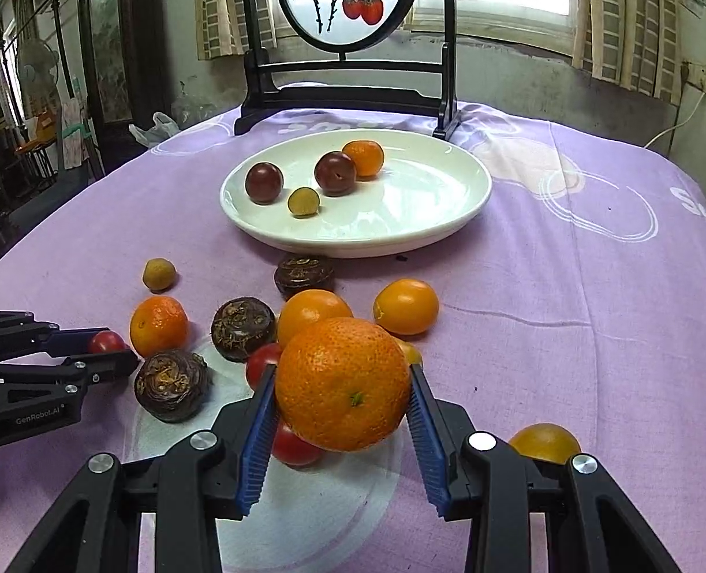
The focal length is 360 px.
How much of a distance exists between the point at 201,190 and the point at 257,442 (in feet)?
1.21

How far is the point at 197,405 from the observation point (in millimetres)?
176

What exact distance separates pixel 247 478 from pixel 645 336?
267 millimetres

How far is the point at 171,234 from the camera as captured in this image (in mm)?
317

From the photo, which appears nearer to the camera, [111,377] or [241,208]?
[111,377]

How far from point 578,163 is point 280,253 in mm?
397

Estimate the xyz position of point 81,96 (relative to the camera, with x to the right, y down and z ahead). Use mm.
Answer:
(-1428, -1005, 1263)

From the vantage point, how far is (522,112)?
36.59 inches

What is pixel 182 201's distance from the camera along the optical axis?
0.36 m

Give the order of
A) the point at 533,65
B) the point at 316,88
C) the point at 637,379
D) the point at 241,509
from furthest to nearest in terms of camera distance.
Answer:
the point at 533,65
the point at 316,88
the point at 637,379
the point at 241,509

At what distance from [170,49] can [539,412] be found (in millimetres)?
1852

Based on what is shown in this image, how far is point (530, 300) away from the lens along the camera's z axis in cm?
23.3

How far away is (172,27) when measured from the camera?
1.15 metres

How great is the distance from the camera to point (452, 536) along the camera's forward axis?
0.415ft

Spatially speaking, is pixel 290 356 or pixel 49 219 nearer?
pixel 290 356

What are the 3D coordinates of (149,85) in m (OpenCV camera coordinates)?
(-0.912, -0.906, 1.222)

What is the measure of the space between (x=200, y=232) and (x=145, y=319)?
14.2 cm

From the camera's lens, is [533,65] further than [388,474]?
Yes

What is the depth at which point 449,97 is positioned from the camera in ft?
1.47

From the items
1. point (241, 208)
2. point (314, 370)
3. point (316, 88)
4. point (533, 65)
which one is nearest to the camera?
point (314, 370)

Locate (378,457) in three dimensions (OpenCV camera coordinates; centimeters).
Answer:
(1.3, 8.4, 16.1)

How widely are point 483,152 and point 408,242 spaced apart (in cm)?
26.8

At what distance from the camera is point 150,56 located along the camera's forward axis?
1153 millimetres
